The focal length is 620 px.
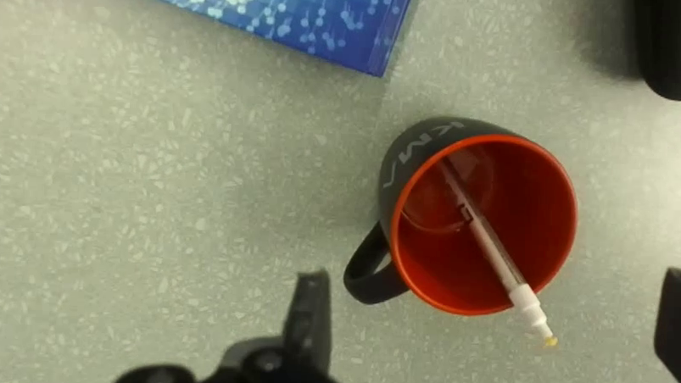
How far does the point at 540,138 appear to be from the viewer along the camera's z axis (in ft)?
1.186

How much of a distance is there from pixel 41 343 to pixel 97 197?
97 mm

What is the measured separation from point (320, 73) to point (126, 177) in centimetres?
11.9

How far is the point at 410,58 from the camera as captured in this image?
13.41 inches

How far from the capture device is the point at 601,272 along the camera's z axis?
15.45 inches

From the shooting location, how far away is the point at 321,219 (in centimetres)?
36.3

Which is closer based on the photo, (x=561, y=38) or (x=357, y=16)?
(x=357, y=16)

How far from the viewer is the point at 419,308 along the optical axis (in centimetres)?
38.6

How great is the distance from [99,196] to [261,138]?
0.306 ft

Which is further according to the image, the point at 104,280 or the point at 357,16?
the point at 104,280

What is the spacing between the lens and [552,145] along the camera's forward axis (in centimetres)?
36.3

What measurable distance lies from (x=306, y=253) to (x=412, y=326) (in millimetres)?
85

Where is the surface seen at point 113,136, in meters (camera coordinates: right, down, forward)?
(-0.120, -0.029, 0.338)

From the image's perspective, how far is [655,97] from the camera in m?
0.361

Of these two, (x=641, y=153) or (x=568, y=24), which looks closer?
(x=568, y=24)

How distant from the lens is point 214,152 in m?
0.345

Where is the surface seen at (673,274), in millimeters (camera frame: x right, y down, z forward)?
(83, 21, 150)
